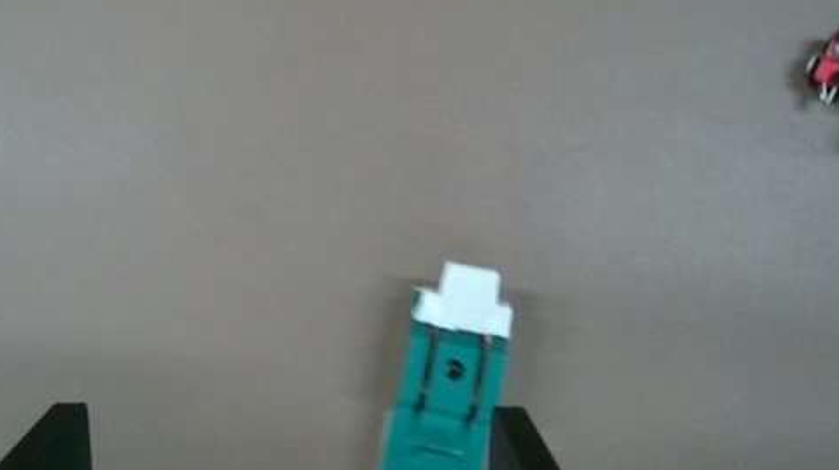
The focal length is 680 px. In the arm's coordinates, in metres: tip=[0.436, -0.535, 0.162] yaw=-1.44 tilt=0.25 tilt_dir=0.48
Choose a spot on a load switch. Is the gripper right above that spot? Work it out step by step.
Load switch: at (441, 463)
Spot straight below the gripper: (343, 367)
Error right in the image ≈ 0.044 m
Error up in the image ≈ -0.038 m
Image right, in the arm's axes = (cos(yaw), sin(yaw)) = (cos(-1.44), sin(-1.44)) = (0.130, -0.991)
Image up, in the arm's axes = (-sin(yaw), cos(yaw)) = (0.991, 0.130)
Move = error right · image right + error up · image up = 0.044 · (0.130, -0.991) + (-0.038) · (0.991, 0.130) = (-0.032, -0.049) m
Goal = tip + move = (0.436, -0.535) + (-0.032, -0.049) = (0.404, -0.584) m
Length of the move = √((-0.032)² + (-0.049)²) = 0.059 m
Lined up (within 0.02 m)? 0.059 ≥ 0.02, so no
